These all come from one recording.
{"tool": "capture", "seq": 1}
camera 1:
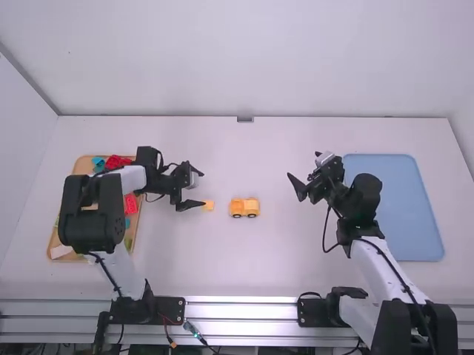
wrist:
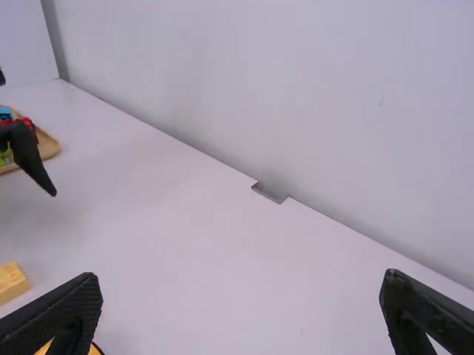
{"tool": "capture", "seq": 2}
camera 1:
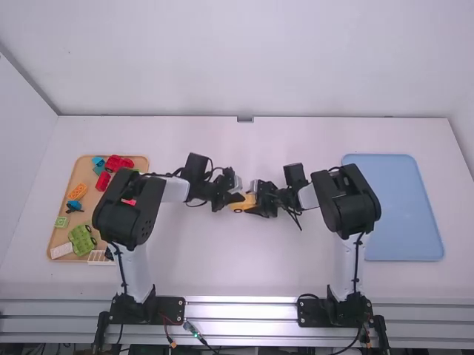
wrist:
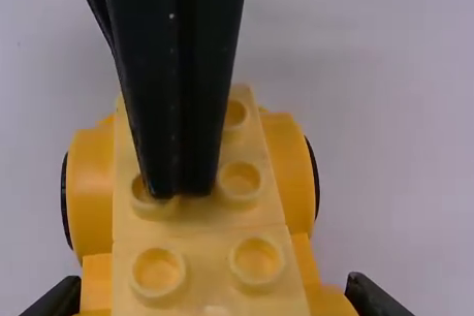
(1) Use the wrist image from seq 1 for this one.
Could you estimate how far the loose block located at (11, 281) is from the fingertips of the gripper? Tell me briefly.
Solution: 0.337 metres, roughly.
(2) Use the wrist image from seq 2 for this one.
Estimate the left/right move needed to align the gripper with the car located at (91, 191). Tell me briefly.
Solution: Roughly 0.026 metres to the left.
